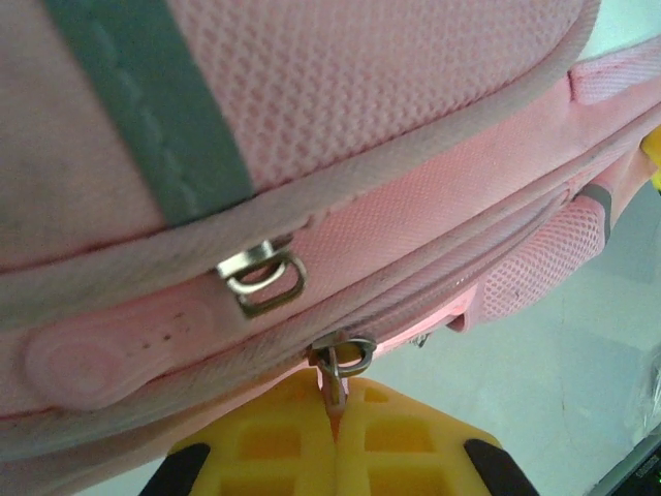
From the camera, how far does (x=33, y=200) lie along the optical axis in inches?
2.19

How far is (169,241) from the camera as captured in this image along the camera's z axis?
61 millimetres

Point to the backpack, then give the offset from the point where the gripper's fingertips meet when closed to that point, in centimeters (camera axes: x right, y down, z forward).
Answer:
(414, 92), offset (1.4, -6.3, -2.0)

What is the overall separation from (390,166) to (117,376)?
2.33 inches

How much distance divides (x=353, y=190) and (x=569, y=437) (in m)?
0.360

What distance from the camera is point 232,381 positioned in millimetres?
82

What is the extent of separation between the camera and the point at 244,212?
2.53 inches

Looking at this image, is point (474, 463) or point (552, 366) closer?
point (474, 463)

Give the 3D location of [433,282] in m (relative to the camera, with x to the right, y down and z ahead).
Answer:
(0.026, 0.009, 0.103)

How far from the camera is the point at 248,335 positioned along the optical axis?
0.266ft

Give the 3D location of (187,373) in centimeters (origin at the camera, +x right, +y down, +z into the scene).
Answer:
(-2.8, 2.4, 7.8)

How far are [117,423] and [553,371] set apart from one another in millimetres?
297

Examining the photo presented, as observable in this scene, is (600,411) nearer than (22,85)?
No

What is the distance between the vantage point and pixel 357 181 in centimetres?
7.0

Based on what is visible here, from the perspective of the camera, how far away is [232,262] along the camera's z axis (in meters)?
0.069

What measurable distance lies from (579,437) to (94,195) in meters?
0.406

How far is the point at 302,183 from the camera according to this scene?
68 millimetres
